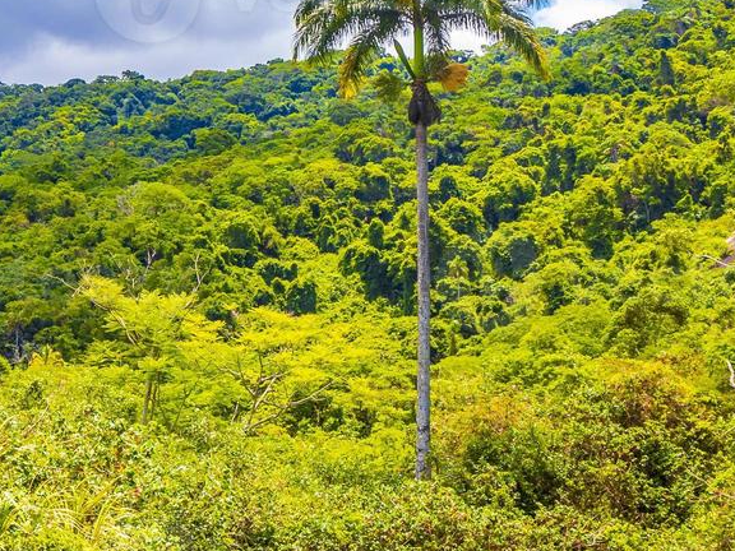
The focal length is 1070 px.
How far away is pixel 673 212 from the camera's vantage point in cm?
5007

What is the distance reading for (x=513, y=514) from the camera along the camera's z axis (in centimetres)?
1827

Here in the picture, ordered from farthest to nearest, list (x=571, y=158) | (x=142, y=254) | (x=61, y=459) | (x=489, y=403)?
(x=571, y=158) > (x=142, y=254) > (x=489, y=403) > (x=61, y=459)

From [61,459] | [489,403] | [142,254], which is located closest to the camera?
[61,459]

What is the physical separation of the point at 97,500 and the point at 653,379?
1583 cm

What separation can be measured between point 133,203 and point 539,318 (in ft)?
81.8

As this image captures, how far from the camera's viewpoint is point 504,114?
66.6 metres

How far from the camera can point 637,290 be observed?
112 feet

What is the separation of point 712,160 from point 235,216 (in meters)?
21.9

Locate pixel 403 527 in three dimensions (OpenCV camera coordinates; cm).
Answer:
(51, 376, 1593)

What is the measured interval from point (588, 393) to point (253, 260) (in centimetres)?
2938

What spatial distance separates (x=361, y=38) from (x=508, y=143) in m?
43.7

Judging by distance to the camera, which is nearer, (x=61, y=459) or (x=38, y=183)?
(x=61, y=459)

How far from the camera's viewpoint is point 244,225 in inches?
2020

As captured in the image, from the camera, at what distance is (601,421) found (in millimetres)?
21382

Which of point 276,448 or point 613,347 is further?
point 613,347

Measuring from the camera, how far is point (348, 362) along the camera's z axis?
89.1ft

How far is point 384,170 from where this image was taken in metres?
56.7

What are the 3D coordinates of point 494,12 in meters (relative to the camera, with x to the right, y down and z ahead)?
(2.23, -4.74, 19.98)

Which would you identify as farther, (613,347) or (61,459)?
(613,347)

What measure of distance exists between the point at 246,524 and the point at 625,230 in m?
38.5

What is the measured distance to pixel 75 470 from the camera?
10445mm

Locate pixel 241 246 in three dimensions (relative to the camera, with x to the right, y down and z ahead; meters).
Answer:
(-6.04, -1.35, 50.59)
